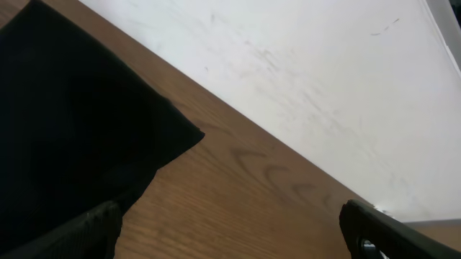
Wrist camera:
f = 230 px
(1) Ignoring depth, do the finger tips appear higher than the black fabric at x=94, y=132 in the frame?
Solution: No.
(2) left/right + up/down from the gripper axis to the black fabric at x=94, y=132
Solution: Shift 144 mm to the left and 36 mm down.
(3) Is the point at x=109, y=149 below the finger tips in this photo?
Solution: No.
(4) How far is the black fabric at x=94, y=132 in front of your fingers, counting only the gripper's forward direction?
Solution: About 145 mm, forward only.
